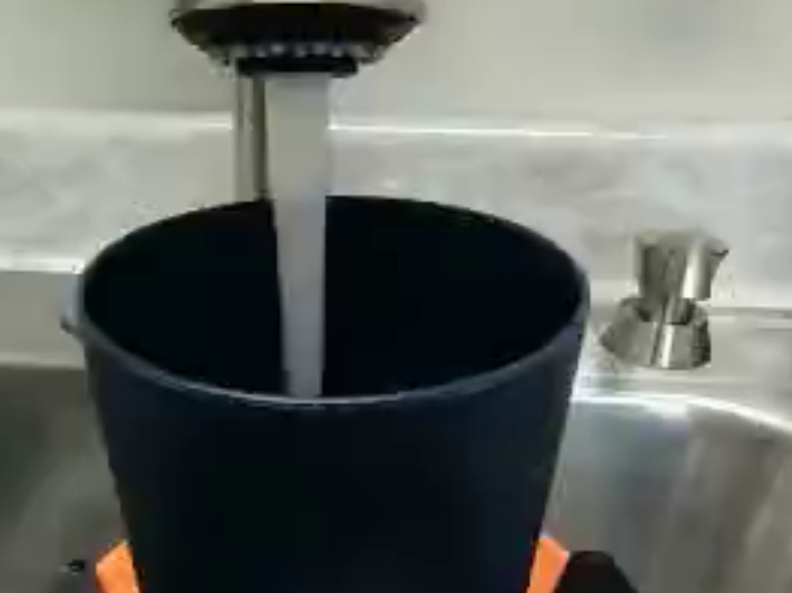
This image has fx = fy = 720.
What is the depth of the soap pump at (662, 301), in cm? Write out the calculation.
Real size: about 6.8 cm
Edge pixels: (651, 369), (674, 229)
Size in the image = sqrt((674 - 651)^2 + (369 - 229)^2) = 142 px
Distance from the camera = focal length * real size / size in the image = 720 * 6.8 / 142 = 34.5 cm
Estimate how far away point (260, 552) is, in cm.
8.9
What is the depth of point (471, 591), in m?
0.101
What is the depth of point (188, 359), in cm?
14.2
